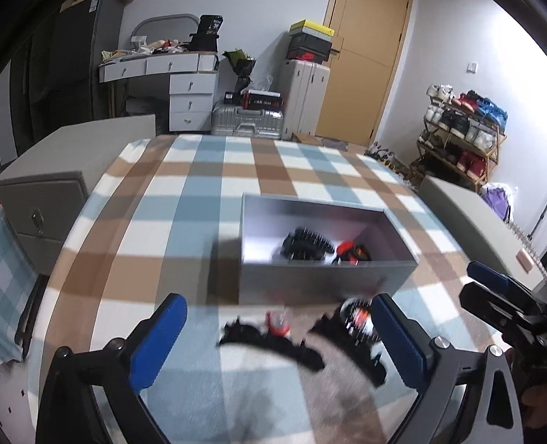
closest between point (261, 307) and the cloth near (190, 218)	point (261, 307)
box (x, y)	(315, 280)
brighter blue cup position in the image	no brighter blue cup in view
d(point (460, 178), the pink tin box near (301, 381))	pink tin box not visible
